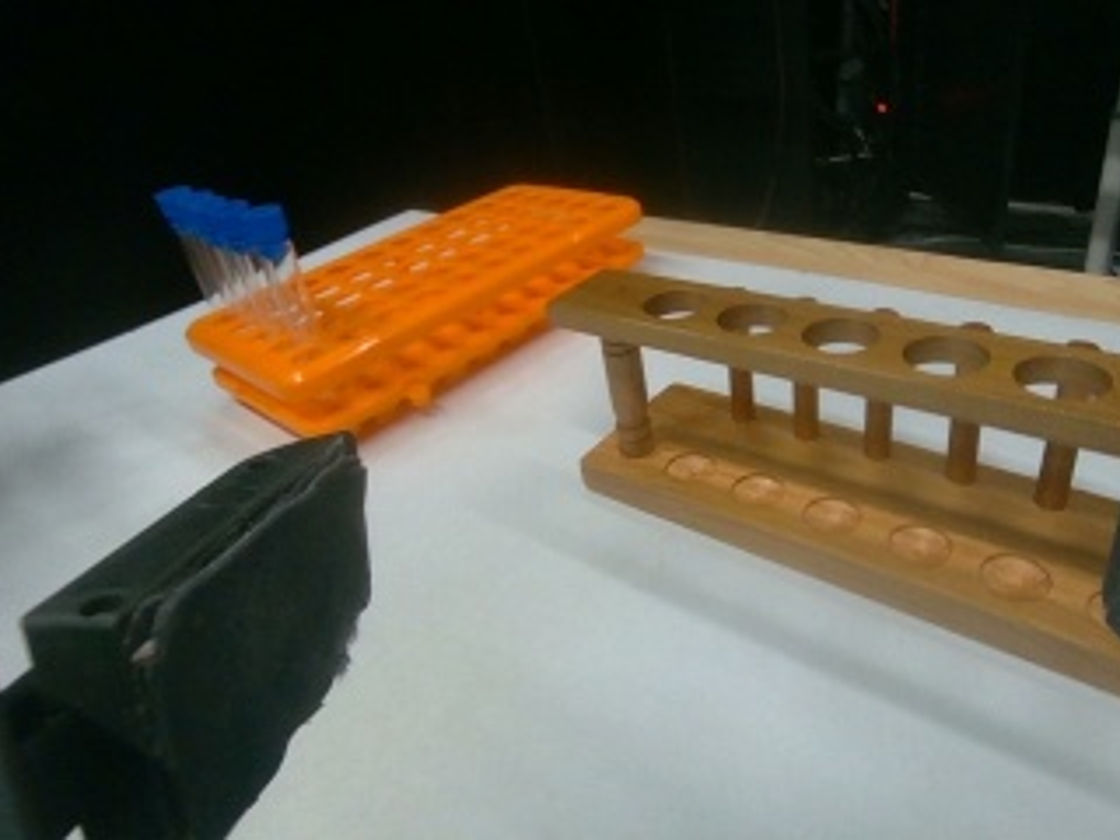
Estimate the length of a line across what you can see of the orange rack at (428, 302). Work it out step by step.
True span ~ 23.5 cm
Edges: (236, 395), (628, 227)
Span in pixels = sqrt((628 - 236)**2 + (395 - 227)**2) = 426 px
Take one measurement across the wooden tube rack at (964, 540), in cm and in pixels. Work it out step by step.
True span ~ 8.7 cm
Edges: (933, 616), (990, 335)
Span in pixels = sqrt((990 - 933)**2 + (616 - 335)**2) = 287 px
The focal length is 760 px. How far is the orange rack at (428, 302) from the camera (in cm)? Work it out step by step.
Distance = focal length * true span / span in pixels = 760 * 23.5 / 426 = 41.9 cm
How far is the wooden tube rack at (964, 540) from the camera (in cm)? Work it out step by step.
Distance = focal length * true span / span in pixels = 760 * 8.7 / 287 = 23.0 cm
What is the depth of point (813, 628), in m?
0.242
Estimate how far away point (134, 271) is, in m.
1.029
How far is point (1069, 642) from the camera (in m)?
0.209
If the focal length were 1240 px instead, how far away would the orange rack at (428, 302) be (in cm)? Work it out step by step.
Distance = focal length * true span / span in pixels = 1240 * 23.5 / 426 = 68.4 cm
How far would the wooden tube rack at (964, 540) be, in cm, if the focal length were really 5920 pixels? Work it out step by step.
Distance = focal length * true span / span in pixels = 5920 * 8.7 / 287 = 179.5 cm
